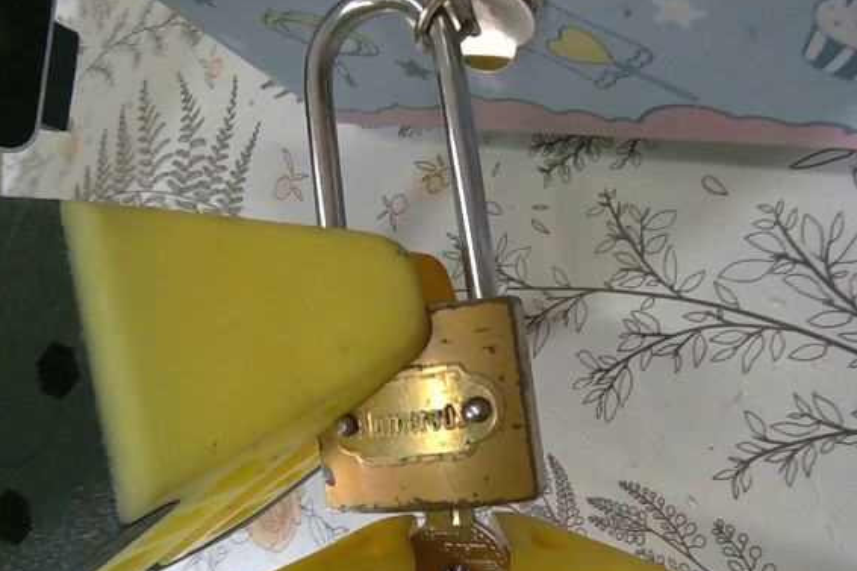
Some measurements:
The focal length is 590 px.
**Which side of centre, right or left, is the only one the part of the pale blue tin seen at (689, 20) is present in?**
right

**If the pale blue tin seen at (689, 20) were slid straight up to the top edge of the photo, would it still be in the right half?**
yes

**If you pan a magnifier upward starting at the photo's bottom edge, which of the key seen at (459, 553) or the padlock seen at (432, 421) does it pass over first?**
the key

